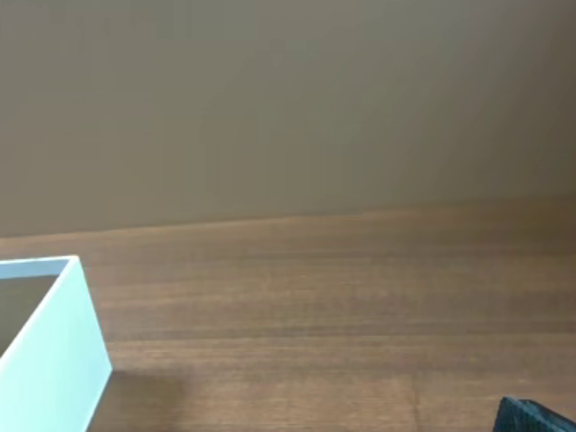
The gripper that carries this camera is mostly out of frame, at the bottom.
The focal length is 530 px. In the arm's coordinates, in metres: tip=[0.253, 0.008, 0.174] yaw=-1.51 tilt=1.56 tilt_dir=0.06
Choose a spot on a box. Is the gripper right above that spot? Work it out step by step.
Box: pixel (5, 307)
Where the gripper would land: below the image
Gap right in the image: about -0.197 m
Gap up in the image: about 0.254 m
Image right, in the arm's axes = (cos(yaw), sin(yaw)) = (cos(-1.51), sin(-1.51)) = (0.061, -0.998)
Image up, in the arm's axes = (-sin(yaw), cos(yaw)) = (0.998, 0.061)
Move = gap right * image right + gap up * image up = -0.197 * (0.061, -0.998) + 0.254 * (0.998, 0.061) = (0.241, 0.212) m
Goal = tip + move = (0.253, 0.008) + (0.241, 0.212) = (0.494, 0.220) m
Distance to move = sqrt(0.241^2 + 0.212^2) = 0.321 m
Lined up (within 0.02 m)? 0.321 >= 0.02, so no
